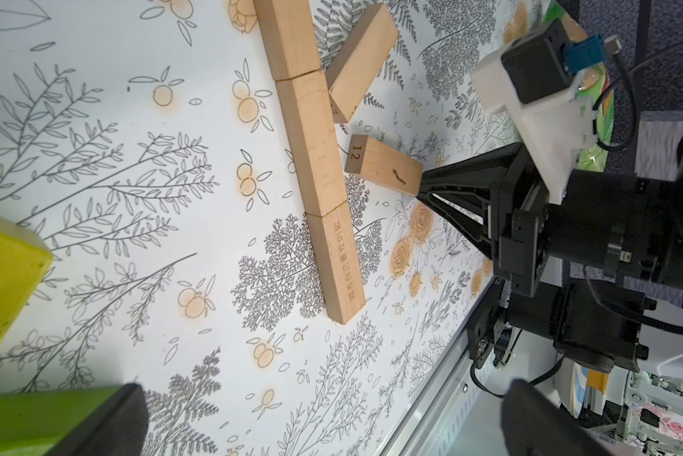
sideways offset the green block at pixel <4, 430> vs gripper
I need it in millimeters.

About 98 mm to the left.

You're trying to reach the plain tan rectangular wooden block at pixel <365, 49>. Move left or right?

The answer is right.

Distance from the jaw tips to the plain tan rectangular wooden block at pixel <365, 49> along the approach axis? I need it in millimeters.

Estimated 176 mm.

How much reach is still needed along the approach axis to get level with the green block at pixel <4, 430>? I need it in millimeters.

Estimated 8 mm.

